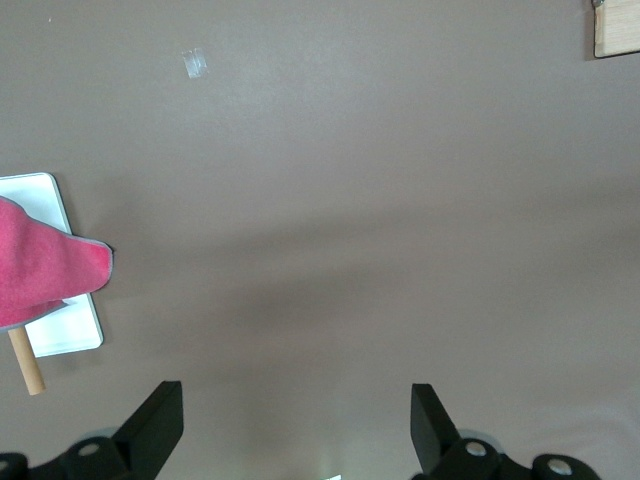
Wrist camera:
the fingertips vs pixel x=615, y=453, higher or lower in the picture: higher
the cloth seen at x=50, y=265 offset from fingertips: 30 cm left; 1 cm up; 27 cm forward
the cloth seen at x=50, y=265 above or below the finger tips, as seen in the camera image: above
